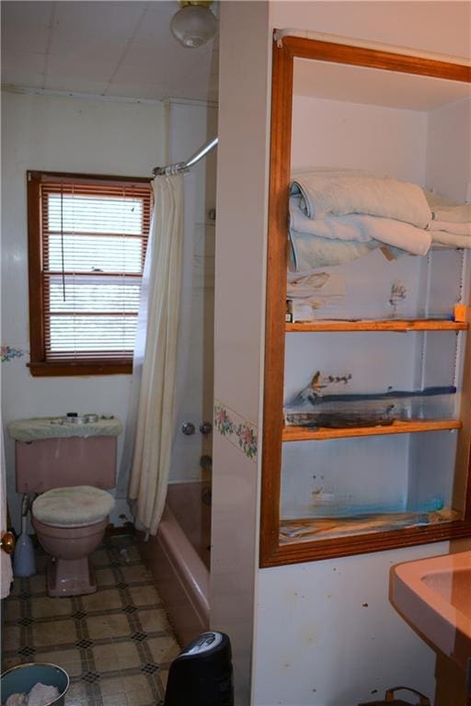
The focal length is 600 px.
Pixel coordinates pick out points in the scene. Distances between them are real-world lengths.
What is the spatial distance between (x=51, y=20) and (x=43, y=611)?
2524 millimetres

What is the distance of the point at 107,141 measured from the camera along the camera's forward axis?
3334 millimetres

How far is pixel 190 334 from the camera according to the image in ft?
11.4

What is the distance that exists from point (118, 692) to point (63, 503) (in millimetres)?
971

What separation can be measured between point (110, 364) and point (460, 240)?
2201 mm

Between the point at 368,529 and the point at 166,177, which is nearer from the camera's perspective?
the point at 368,529

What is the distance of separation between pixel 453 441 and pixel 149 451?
5.18 feet

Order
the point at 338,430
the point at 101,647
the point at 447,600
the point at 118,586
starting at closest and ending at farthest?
the point at 447,600 → the point at 338,430 → the point at 101,647 → the point at 118,586

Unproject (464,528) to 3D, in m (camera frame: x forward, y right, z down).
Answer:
(1.92, 0.73, 0.56)

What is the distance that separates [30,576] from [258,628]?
1.84 m

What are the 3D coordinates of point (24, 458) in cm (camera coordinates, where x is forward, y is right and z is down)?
(311, -109, 54)

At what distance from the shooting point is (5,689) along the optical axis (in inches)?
79.0

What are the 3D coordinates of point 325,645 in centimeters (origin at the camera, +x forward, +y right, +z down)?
(179, 27, 87)

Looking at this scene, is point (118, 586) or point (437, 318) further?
point (118, 586)

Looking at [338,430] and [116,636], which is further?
[116,636]

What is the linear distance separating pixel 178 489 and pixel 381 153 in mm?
2219

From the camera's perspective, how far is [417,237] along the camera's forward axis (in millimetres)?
1686

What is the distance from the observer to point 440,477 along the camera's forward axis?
2.02 metres

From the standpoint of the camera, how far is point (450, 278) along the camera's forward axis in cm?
197

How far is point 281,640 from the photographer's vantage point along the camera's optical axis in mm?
1724

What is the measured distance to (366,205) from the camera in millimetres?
1613

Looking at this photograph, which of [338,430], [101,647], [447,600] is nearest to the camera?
[447,600]

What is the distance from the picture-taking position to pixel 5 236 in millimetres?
3201
